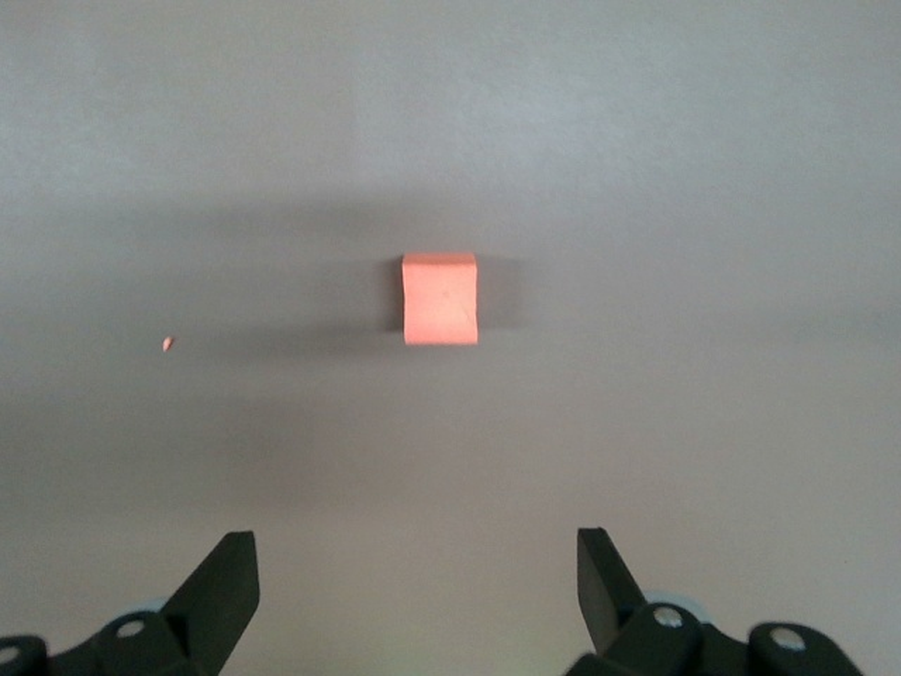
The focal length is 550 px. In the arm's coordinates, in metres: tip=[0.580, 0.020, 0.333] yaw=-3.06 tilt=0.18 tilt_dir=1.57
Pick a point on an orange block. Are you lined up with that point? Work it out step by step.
Orange block: pixel (439, 280)
Where the gripper would land: (441, 313)
Offset right in the picture ≈ -0.001 m
Offset up in the picture ≈ 0.025 m
Picture right, in the arm's axes = (cos(yaw), sin(yaw)) = (cos(-3.06), sin(-3.06)) = (-0.997, -0.082)
Picture up, in the arm's axes = (-sin(yaw), cos(yaw)) = (0.082, -0.997)
Move = offset right · picture right + offset up · picture up = -0.001 · (-0.997, -0.082) + 0.025 · (0.082, -0.997) = (0.003, -0.025) m
Goal = tip + move = (0.580, 0.020) + (0.003, -0.025) = (0.583, -0.005) m
Distance to move = √(0.003² + (-0.025)²) = 0.025 m
Lined up (within 0.02 m)? 0.025 ≥ 0.02, so no
